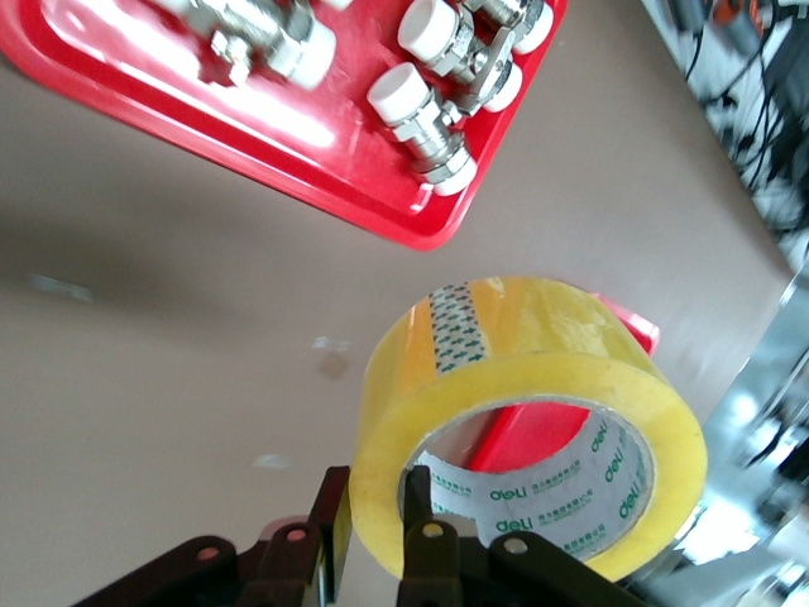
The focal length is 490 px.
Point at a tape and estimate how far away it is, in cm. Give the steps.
Location: (489, 344)
Edges: (360, 423), (700, 431)
Span in pixels = sqrt((700 - 360)^2 + (431 - 423)^2) = 340 px
Real span ≈ 9.7 cm
Distance from the camera = focal length * real span / span in pixels = 490 * 9.7 / 340 = 14.0 cm
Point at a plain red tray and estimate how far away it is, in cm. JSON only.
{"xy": [119, 56], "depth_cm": 27.8}
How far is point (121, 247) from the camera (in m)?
0.323
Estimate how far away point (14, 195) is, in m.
0.283
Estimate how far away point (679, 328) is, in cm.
82.9
